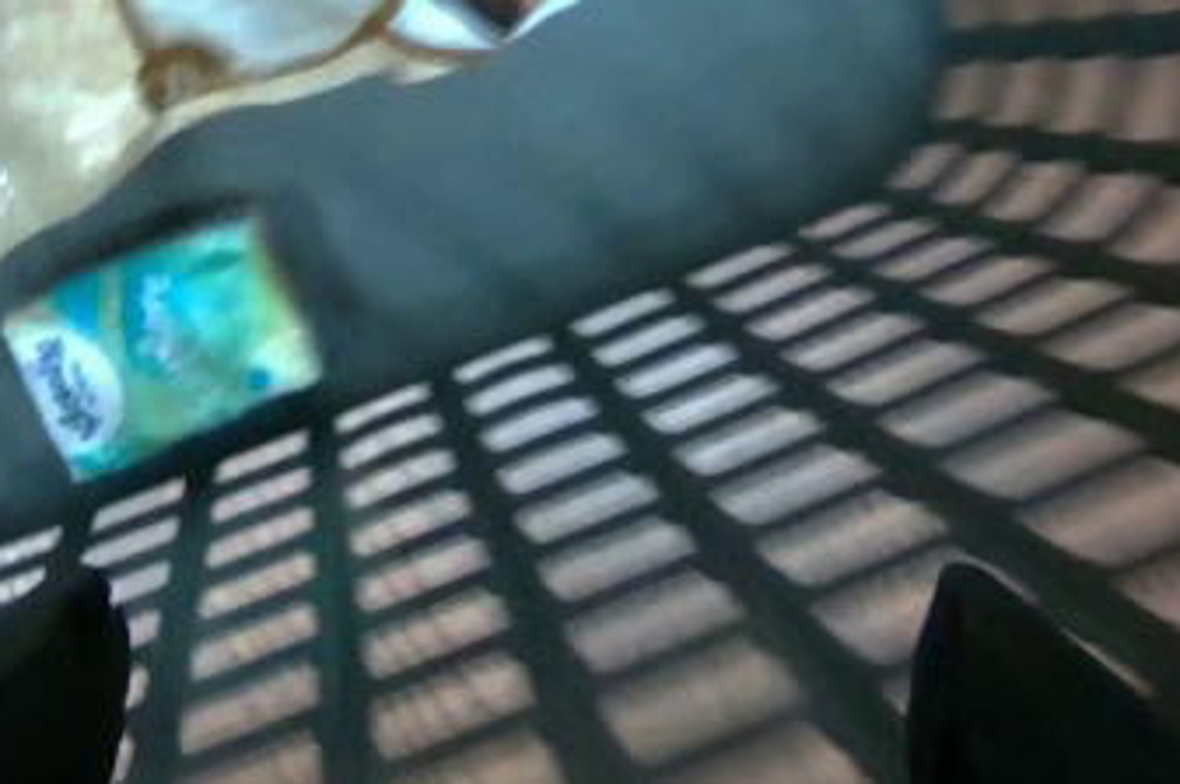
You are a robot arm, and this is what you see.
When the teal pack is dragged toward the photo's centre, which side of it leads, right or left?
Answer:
right
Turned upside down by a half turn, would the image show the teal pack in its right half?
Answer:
yes
